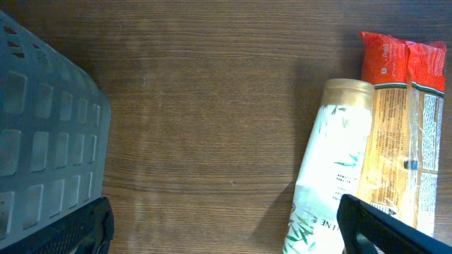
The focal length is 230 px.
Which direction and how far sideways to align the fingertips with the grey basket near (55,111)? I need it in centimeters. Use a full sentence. The off-center distance of the grey basket near (55,111) from the gripper centerline is 12.7 cm to the left.
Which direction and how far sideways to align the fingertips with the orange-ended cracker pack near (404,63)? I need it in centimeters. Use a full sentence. The off-center distance of the orange-ended cracker pack near (404,63) from the gripper centerline is 18.0 cm to the right.
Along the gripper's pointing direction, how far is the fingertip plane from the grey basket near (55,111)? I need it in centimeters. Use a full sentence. Moving straight along its axis, the tool tip reaches the level of the grey basket near (55,111) after 8.6 cm.
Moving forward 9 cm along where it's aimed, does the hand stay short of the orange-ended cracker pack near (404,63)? yes
